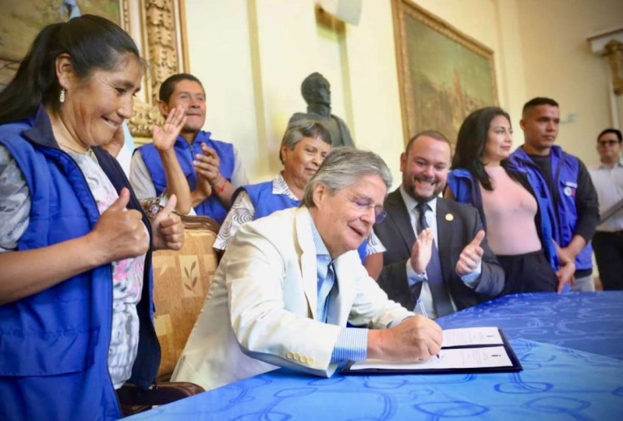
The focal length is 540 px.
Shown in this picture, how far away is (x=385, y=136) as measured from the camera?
19.4 ft

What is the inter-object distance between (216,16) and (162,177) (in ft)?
6.08

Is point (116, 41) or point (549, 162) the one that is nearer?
point (116, 41)

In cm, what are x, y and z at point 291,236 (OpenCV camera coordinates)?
(-6, 8, 165)

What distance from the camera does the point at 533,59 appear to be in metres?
9.55

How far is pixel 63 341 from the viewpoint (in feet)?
4.06

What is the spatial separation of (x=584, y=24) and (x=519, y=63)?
117cm

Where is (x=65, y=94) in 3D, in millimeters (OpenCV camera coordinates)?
(-643, -303, 1405)

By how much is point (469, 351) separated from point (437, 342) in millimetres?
117

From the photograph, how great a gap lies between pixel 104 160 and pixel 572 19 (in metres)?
9.44

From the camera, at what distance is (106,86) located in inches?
55.6

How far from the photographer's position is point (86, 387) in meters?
1.26

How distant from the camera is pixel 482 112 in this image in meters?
3.40

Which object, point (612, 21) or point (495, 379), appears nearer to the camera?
point (495, 379)

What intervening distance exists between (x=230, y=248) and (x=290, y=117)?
9.19 ft

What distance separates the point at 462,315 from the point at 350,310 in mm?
500

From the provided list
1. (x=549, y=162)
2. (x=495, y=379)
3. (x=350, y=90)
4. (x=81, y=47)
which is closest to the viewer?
(x=495, y=379)

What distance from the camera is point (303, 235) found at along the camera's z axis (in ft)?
5.47

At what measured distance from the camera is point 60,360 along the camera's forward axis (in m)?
1.23

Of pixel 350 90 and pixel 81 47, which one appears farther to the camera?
pixel 350 90

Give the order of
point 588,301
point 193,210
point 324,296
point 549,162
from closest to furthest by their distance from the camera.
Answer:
point 324,296 → point 588,301 → point 193,210 → point 549,162

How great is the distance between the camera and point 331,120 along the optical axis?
172 inches

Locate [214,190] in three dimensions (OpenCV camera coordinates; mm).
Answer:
(-546, -113, 3027)
